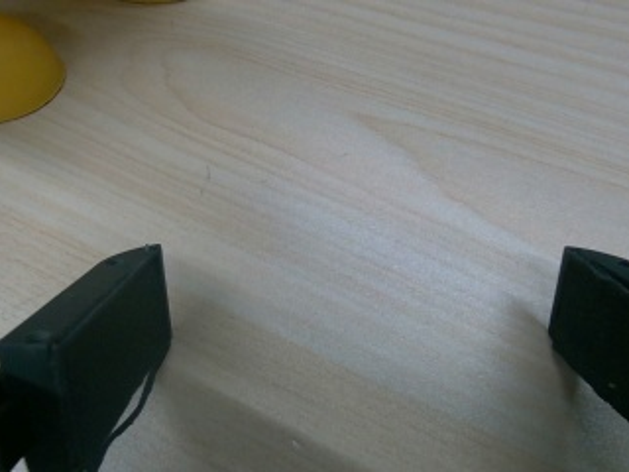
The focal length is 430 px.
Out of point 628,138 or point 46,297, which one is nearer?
point 46,297

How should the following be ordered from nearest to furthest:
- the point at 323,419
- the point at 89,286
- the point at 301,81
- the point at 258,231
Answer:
the point at 89,286 < the point at 323,419 < the point at 258,231 < the point at 301,81

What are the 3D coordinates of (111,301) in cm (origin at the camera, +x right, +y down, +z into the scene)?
(-3.2, 1.0, 6.7)

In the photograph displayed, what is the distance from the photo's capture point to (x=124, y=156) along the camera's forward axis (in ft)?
0.406

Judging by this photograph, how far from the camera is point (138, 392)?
0.305ft

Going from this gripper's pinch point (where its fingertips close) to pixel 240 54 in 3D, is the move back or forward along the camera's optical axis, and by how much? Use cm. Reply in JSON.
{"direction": "forward", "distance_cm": 3.1}

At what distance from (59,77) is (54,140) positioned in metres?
0.025

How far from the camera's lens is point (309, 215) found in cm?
11.4

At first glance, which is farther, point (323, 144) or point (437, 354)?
point (323, 144)

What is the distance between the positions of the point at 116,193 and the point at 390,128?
3.16 inches

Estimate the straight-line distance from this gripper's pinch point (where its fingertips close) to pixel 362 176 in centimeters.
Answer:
2.6

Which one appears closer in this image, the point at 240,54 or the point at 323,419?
the point at 323,419

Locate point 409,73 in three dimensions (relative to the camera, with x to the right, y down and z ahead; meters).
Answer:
(0.031, -0.053, 0.138)

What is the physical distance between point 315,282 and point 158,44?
0.103 metres

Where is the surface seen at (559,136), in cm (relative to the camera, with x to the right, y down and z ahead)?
(7.3, -3.0, 12.6)

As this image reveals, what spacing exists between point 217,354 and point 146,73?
0.317ft

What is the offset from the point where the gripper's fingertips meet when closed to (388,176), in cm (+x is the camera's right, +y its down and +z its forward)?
(1.1, -2.5, 0.7)

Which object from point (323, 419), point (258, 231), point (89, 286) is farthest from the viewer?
point (258, 231)

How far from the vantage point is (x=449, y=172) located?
0.393ft

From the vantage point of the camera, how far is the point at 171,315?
0.101m

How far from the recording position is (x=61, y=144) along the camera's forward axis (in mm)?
126

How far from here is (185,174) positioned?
0.121m

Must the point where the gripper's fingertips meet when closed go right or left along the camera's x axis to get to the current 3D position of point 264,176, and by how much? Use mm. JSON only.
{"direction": "left", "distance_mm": 24}

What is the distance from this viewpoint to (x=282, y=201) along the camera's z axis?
0.380ft

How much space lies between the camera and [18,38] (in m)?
0.126

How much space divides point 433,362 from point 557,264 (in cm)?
4.2

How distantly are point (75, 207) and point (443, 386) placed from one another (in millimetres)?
104
